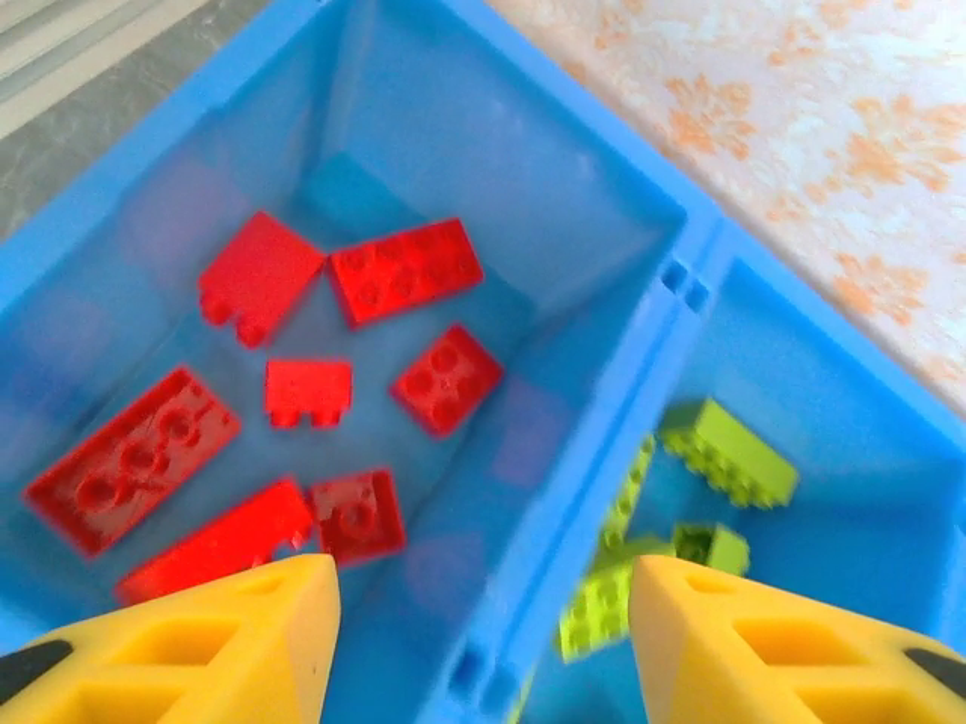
will need to grip the red lego at column 106, row 486, how wide is it
Answer:
about 0.032 meters
From this vantage point, how far off is the red lego at column 106, row 486?
Answer:
about 0.203 meters
